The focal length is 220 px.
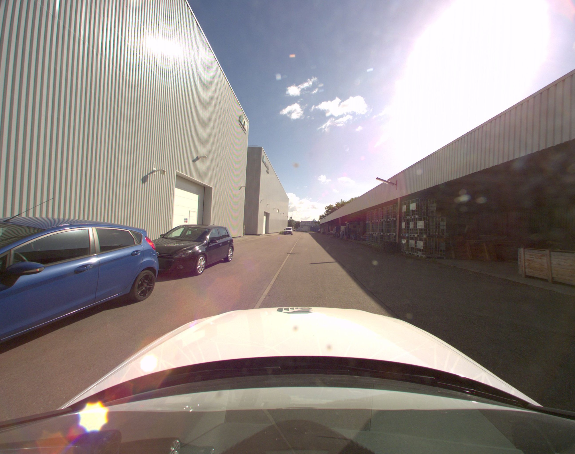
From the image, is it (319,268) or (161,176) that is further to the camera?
(161,176)

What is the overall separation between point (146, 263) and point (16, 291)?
190 centimetres

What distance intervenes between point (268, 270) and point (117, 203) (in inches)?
267

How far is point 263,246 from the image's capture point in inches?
653

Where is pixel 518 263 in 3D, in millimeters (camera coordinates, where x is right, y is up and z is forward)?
(7925, -1285, 7524)

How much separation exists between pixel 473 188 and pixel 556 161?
6.41 m

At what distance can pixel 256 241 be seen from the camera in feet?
69.4

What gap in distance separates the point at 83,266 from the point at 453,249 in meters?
15.0

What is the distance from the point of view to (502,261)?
37.8ft

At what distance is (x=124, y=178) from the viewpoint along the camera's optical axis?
9.06m

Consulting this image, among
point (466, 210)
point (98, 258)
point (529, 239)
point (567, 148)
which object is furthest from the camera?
point (466, 210)

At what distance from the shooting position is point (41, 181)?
20.4ft

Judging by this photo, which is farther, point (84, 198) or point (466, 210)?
point (466, 210)

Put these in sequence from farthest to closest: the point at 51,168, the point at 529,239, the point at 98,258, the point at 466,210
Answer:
the point at 466,210 → the point at 529,239 → the point at 51,168 → the point at 98,258

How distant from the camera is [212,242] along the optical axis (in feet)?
23.3

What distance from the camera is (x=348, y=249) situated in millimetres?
16689

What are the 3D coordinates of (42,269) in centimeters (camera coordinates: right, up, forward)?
(-281, -49, 243)

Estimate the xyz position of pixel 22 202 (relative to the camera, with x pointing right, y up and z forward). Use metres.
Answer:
(-7.29, 0.61, 5.84)

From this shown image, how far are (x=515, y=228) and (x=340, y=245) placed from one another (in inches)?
702

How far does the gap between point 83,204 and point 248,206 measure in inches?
1108

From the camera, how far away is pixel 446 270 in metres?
8.35

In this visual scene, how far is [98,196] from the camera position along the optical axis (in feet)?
26.0

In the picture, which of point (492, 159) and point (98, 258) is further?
point (492, 159)
